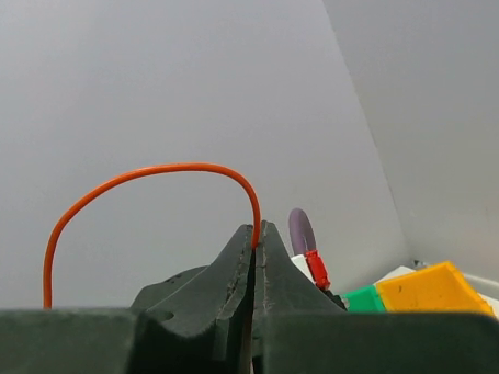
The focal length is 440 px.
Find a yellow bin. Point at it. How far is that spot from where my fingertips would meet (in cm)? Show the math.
Where the fingertips would meet: pixel (257, 234), depth ≈ 14.9 cm
Yellow bin: pixel (438, 287), depth ≈ 65.9 cm
Forward = object depth - fingertip depth = 65.9 - 14.9 = 51.0 cm
Right of the fingertips ≈ 25.7 cm
Down from the fingertips ≈ 14.7 cm
Straight-line distance = sqrt(forward^2 + right^2 + down^2) = sqrt(51.0^2 + 25.7^2 + 14.7^2) = 59.0 cm
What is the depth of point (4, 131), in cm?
59.5
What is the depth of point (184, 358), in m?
0.045
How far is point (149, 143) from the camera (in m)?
0.676
